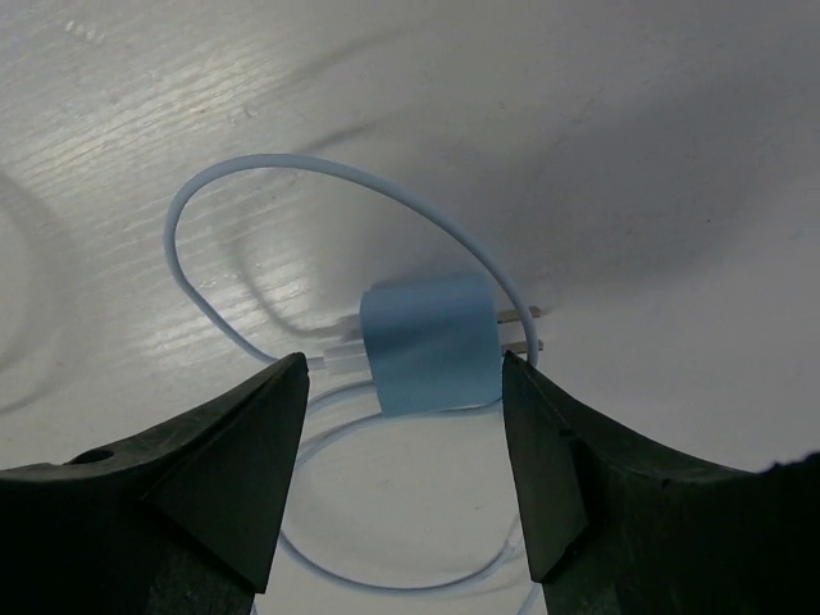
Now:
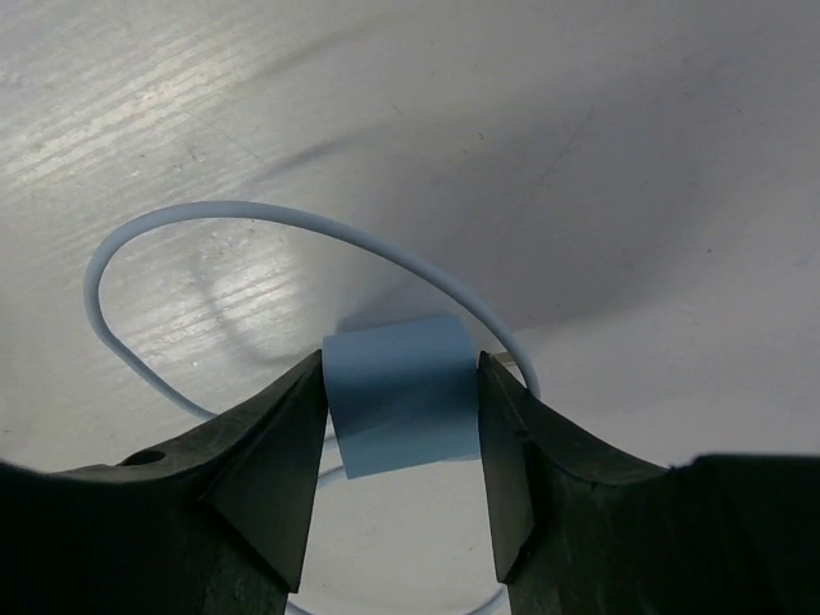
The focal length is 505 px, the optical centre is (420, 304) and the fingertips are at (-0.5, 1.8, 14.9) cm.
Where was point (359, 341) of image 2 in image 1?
[390, 296]
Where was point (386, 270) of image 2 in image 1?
[414, 232]
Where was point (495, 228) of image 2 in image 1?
[511, 192]
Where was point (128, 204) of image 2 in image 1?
[188, 155]
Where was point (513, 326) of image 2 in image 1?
[522, 285]
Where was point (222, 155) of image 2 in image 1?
[271, 116]
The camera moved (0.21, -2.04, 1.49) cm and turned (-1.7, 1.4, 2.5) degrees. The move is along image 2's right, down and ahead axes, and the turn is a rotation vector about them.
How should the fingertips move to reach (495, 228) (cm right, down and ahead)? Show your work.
Match in image 1: (511, 192)
Lens distortion: small
Corrected for the turn = (511, 192) rotated by (1.7, -1.4, -2.5) degrees = (494, 173)
Shift in y = 173 - 228 = -55 px
Pixels from centre = 173 - 304 = -131 px
Depth = (focal length × move down - pixels from centre × move ahead) / shift = (505 × (-2.04) - (-131) × 1.49) / (-55) = (-1030.2 - (-195.19)) / (-55) = -835.01 / (-55) = 15.2 cm
Right of the camera = (x - centre x) × depth / focal length = (495 - 420) × 15.2 / 505 = 2.3 cm
Down from the camera = (y - centre y) × depth / focal length = (228 - 304) × 15.2 / 505 = -2.3 cm
Offset = (right, down, depth) - fingertips = (2.3, -2.3, 15.2) - (-0.5, 1.8, 14.9) = (2.8, -4.1, 0.3) cm
Is that point where the fingertips would close? no
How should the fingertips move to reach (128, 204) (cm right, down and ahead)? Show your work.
Match in image 1: (188, 155)
Lens distortion: small
Corrected for the turn = (188, 155) rotated by (1.7, -1.4, -2.5) degrees = (164, 147)
Shift in y = 147 - 204 = -57 px
Pixels from centre = 147 - 304 = -157 px
Depth = (focal length × move down - pixels from centre × move ahead) / shift = (505 × (-2.04) - (-157) × 1.49) / (-57) = (-1030.2 - (-233.93)) / (-57) = -796.27 / (-57) = 14.0 cm
Right of the camera = (x - centre x) × depth / focal length = (128 - 420) × 14.0 / 505 = -8.1 cm
Down from the camera = (y - centre y) × depth / focal length = (204 - 304) × 14.0 / 505 = -2.8 cm
Offset = (right, down, depth) - fingertips = (-8.1, -2.8, 14.0) - (-0.5, 1.8, 14.9) = (-7.6, -4.6, -0.9) cm
Is that point where the fingertips would close? no
